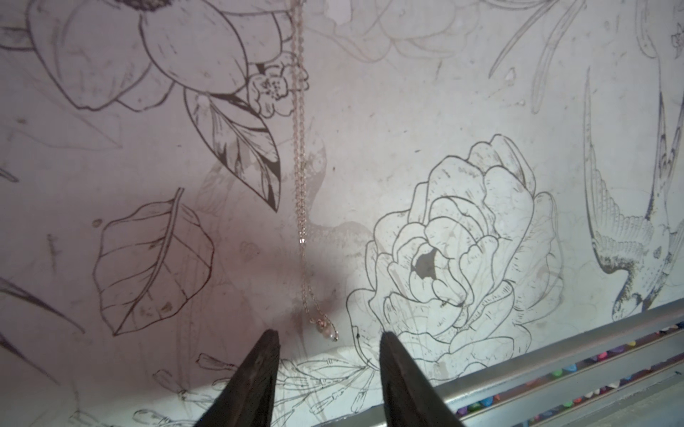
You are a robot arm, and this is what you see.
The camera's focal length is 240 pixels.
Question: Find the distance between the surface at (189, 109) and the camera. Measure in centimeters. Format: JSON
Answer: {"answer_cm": 8.7}

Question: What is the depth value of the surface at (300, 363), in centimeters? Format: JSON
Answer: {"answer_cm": 11.6}

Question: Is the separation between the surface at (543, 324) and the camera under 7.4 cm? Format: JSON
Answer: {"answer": false}

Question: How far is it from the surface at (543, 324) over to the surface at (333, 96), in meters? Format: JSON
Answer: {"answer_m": 0.184}

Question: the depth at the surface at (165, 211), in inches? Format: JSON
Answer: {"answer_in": 3.6}

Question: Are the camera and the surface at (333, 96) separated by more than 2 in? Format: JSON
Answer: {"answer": true}

